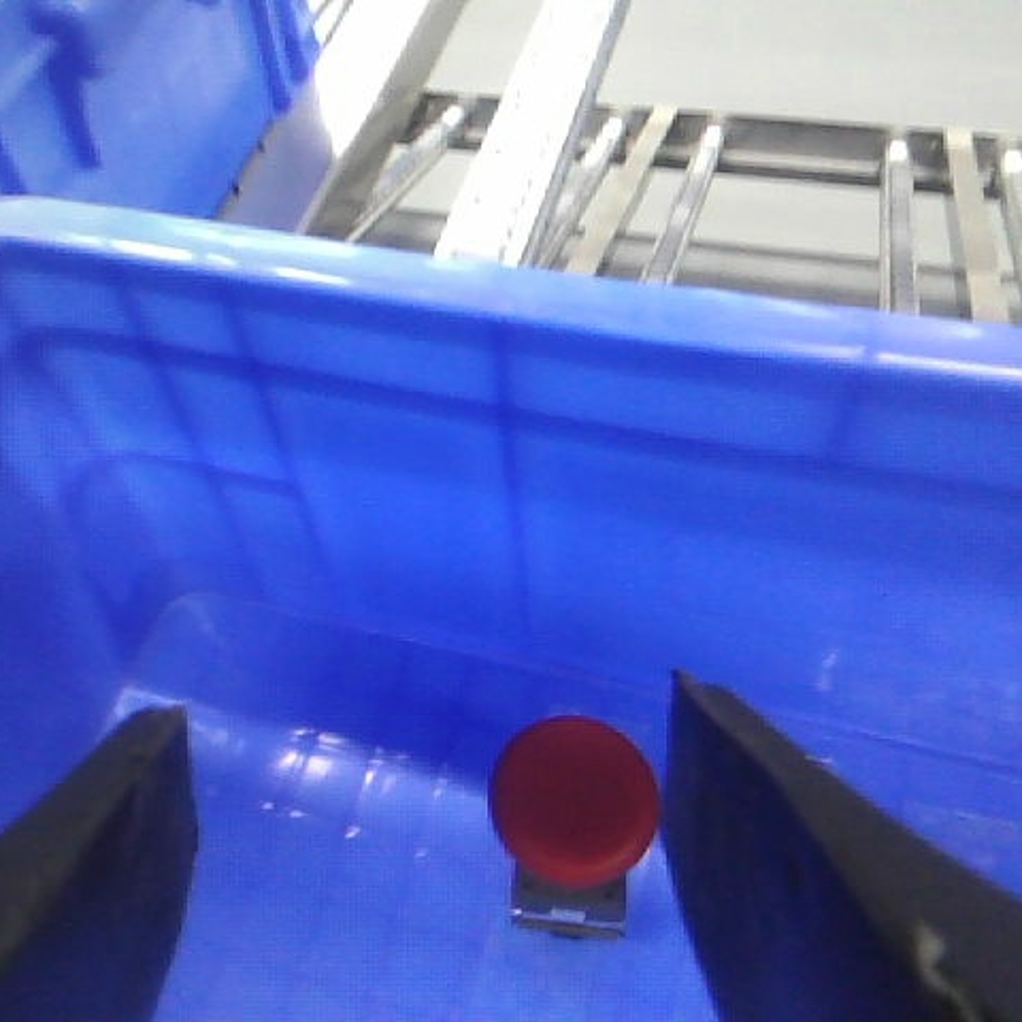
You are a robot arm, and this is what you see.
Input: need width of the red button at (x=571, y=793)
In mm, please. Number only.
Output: 37
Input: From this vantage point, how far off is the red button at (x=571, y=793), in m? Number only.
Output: 0.24
